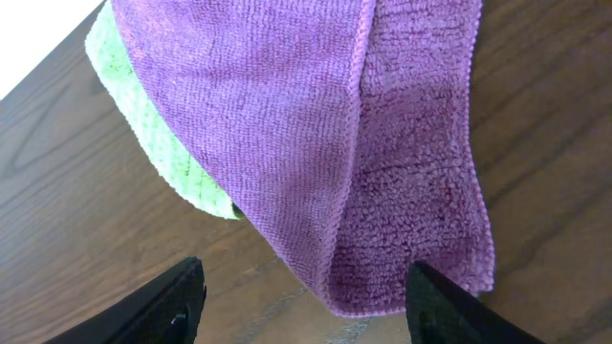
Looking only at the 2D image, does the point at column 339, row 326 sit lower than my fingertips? Yes.
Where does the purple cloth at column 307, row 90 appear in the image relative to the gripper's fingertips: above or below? Above.
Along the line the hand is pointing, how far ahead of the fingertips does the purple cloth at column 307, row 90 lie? 4.7 centimeters.
